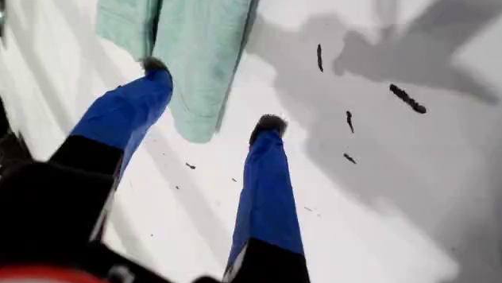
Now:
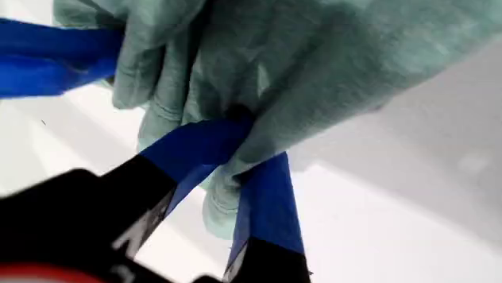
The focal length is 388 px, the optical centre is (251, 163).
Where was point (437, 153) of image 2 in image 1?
[265, 83]
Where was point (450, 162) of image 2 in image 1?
[271, 90]
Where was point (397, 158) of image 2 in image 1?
[250, 90]
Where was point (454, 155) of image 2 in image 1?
[272, 84]
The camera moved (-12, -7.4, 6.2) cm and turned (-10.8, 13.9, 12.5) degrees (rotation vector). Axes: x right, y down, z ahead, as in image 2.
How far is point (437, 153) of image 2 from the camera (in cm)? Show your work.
In image 1: (265, 83)
Lens distortion: small
Corrected for the turn = (265, 83) rotated by (10.8, -13.9, -12.5) degrees = (140, 9)
Parallax in x = 140 − 437 = -297 px
Pixels from centre = 140 − 251 = -111 px
Depth = (focal length × move right − pixels from centre × move ahead) / parallax = (388 × (-12) − (-111) × 6.2) / (-297) = (-4656 − (-688.2)) / (-297) = -3967.8 / (-297) = 13.4 cm
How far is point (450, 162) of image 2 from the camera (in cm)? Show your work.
In image 1: (271, 90)
Lens distortion: small
Corrected for the turn = (271, 90) rotated by (10.8, -13.9, -12.5) degrees = (149, 16)
Parallax in x = 149 − 450 = -301 px
Pixels from centre = 149 − 251 = -102 px
Depth = (focal length × move right − pixels from centre × move ahead) / parallax = (388 × (-12) − (-102) × 6.2) / (-301) = (-4656 − (-632.4)) / (-301) = -4023.6 / (-301) = 13.4 cm
